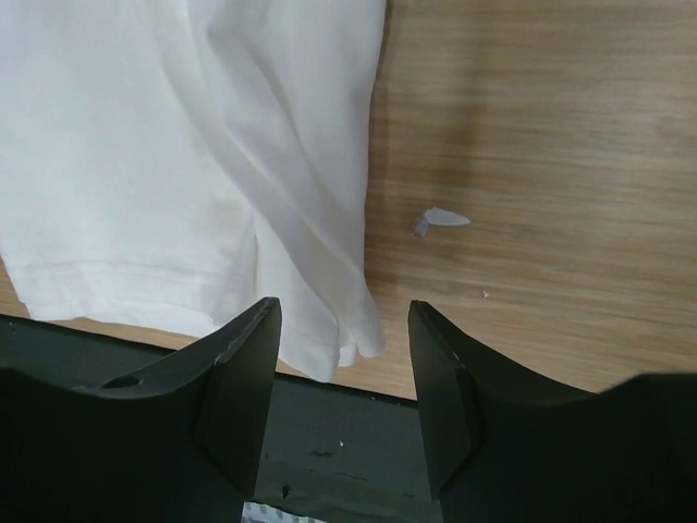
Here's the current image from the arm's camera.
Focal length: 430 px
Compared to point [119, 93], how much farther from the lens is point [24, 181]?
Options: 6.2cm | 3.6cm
3.6cm
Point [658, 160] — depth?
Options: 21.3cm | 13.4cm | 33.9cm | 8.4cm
13.4cm
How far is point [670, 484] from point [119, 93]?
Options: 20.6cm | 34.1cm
20.6cm
